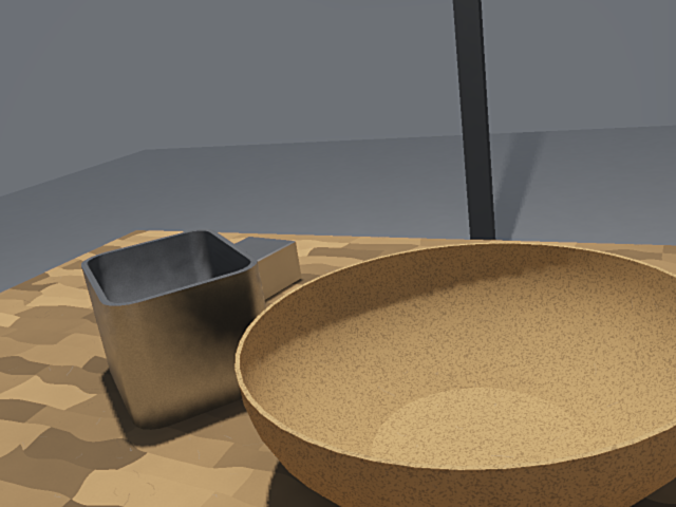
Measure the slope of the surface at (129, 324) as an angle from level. 90 degrees
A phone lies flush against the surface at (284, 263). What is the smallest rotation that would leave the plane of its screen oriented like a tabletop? 90 degrees
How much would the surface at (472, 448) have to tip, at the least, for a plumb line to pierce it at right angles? 0 degrees
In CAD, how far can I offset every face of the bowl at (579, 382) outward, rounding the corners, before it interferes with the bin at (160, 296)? 1.1 in
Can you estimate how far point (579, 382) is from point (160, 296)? 7.5 in
